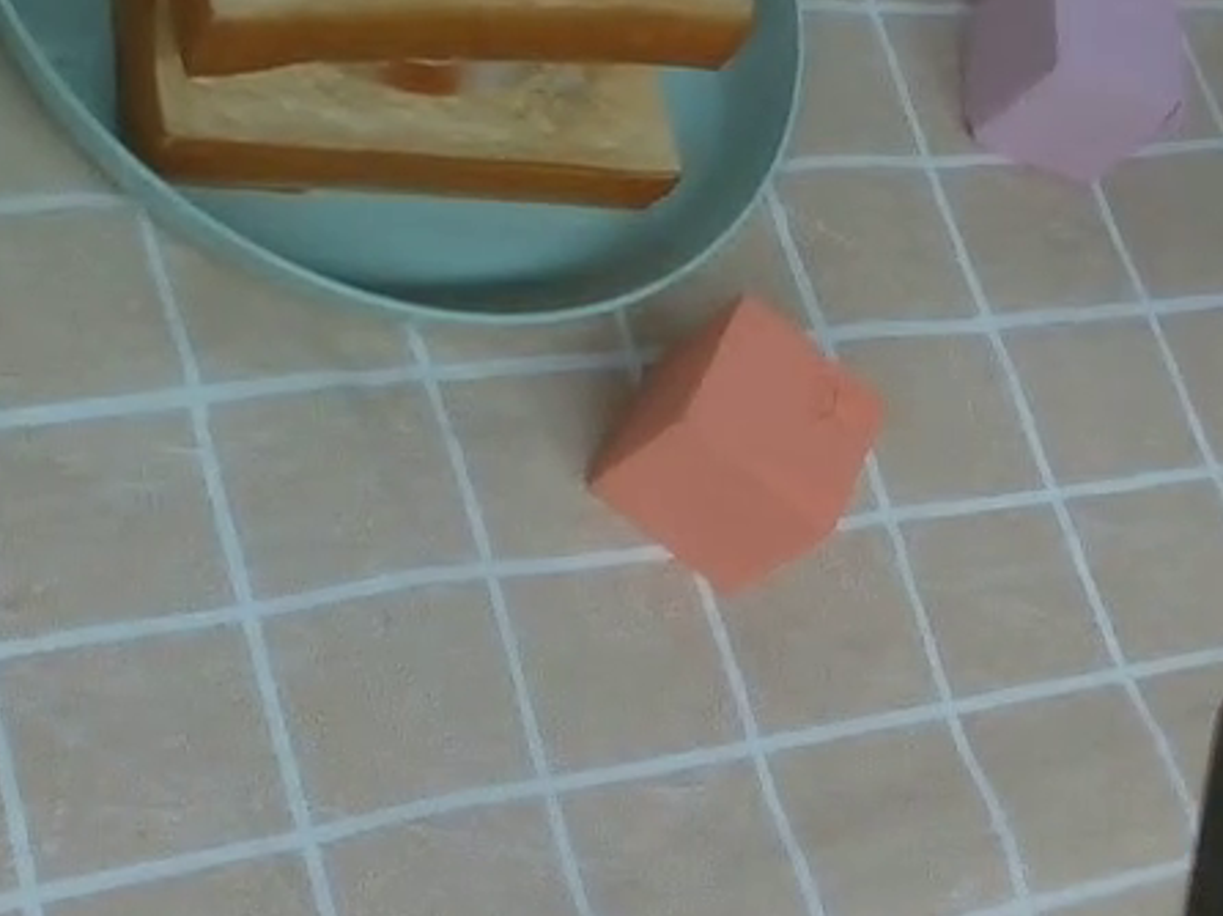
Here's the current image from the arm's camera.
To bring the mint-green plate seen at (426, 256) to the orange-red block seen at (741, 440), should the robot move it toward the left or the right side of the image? right
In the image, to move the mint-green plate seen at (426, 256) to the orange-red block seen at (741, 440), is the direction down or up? down
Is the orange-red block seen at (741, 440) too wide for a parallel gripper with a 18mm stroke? yes
